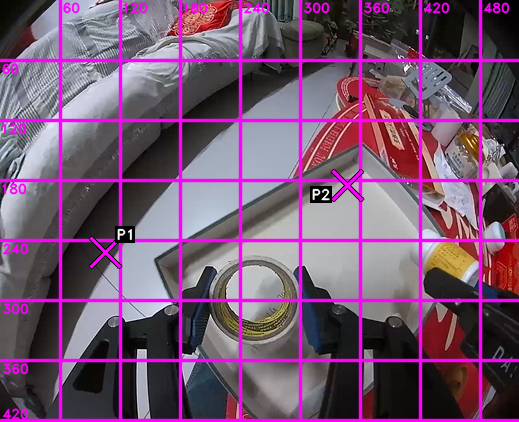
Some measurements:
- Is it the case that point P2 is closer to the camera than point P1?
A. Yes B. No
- A.
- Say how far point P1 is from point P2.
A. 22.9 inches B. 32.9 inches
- B.
